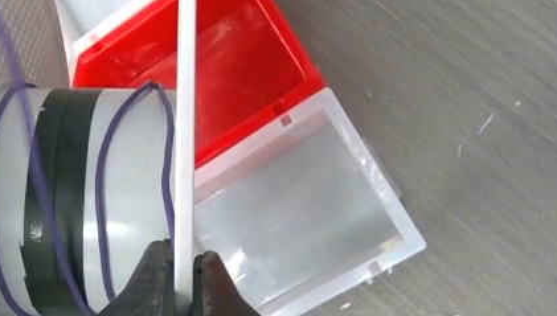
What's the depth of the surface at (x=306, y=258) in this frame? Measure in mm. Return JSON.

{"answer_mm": 457}

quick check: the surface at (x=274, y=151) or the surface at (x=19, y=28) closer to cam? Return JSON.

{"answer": "surface at (x=19, y=28)"}

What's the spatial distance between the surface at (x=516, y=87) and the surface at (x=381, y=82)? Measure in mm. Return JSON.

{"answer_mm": 94}

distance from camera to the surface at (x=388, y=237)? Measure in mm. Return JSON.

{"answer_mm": 447}

